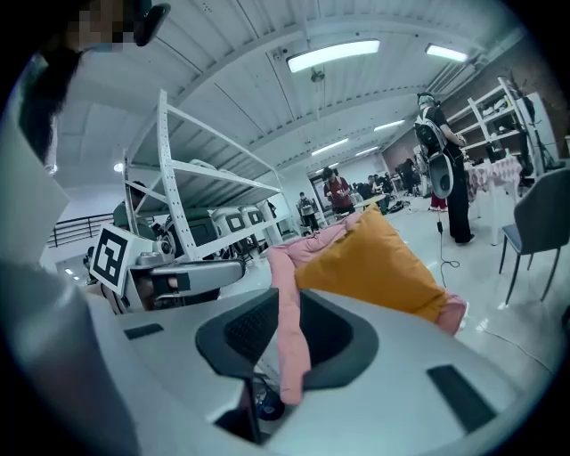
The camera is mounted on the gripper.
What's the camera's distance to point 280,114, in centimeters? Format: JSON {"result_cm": 222.8}
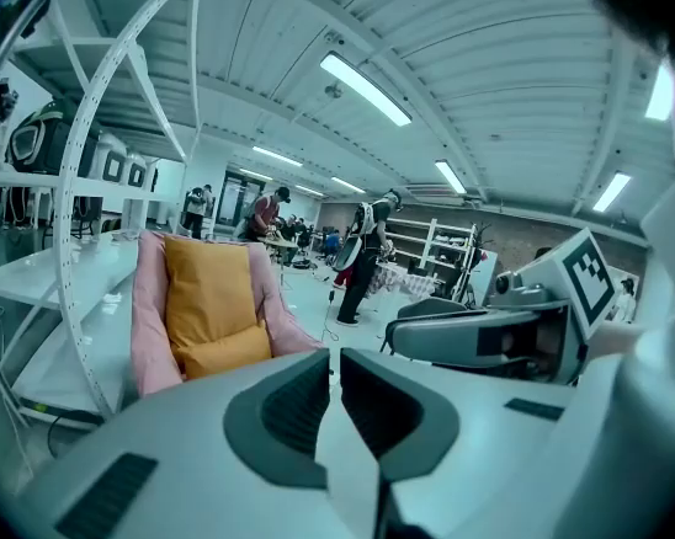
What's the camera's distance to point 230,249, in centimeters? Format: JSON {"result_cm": 78.4}
